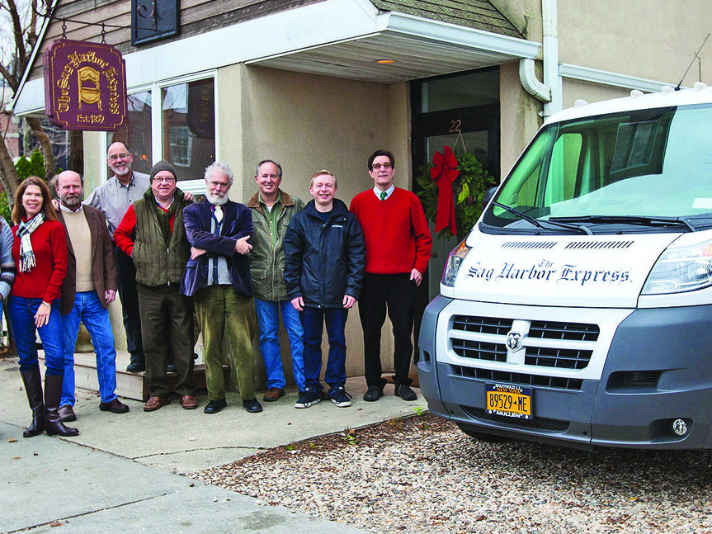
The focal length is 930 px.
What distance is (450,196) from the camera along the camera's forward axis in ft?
28.4

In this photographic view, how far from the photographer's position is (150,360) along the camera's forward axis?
765cm

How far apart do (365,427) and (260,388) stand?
5.99 feet

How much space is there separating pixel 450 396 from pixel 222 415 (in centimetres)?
273

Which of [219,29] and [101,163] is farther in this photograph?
[101,163]

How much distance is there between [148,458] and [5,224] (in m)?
2.15

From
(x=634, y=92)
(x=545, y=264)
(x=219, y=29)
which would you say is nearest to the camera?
(x=545, y=264)

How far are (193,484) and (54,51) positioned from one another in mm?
4724

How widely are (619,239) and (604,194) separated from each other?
1.92 ft

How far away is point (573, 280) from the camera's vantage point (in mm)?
4683

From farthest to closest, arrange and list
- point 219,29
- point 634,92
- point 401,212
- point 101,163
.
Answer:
1. point 101,163
2. point 219,29
3. point 401,212
4. point 634,92

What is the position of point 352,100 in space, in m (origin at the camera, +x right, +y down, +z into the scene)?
(-0.03, -1.70, 9.51)

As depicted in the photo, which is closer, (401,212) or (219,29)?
(401,212)

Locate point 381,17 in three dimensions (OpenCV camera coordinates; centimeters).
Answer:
(20, -194, 724)

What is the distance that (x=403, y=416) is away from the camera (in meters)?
7.04

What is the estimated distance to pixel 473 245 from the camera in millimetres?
5490

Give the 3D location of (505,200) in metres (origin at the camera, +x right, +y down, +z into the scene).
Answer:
(0.94, -0.42, 5.82)

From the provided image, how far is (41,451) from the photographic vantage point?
21.1 ft

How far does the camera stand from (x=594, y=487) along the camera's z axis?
201 inches

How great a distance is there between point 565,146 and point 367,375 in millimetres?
2826

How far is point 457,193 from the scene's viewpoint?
8.71m

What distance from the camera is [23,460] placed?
6174 millimetres
